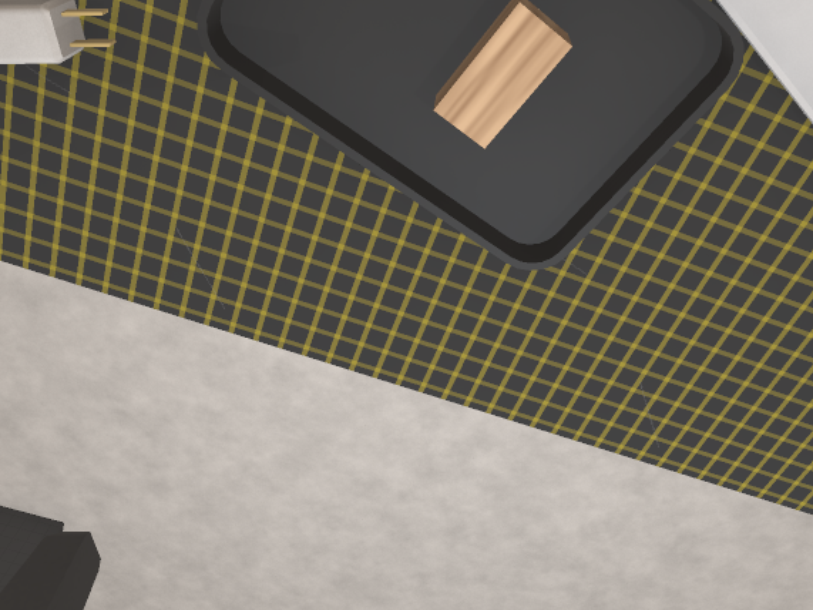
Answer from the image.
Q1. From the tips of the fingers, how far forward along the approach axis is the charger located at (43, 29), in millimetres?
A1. Approx. 239 mm

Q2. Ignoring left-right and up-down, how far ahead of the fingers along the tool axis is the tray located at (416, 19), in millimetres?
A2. Approx. 256 mm

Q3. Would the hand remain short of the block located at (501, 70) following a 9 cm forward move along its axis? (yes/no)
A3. Yes

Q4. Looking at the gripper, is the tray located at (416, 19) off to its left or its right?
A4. Left

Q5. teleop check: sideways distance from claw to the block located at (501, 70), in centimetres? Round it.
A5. 2 cm right

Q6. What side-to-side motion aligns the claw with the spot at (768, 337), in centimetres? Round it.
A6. 17 cm right

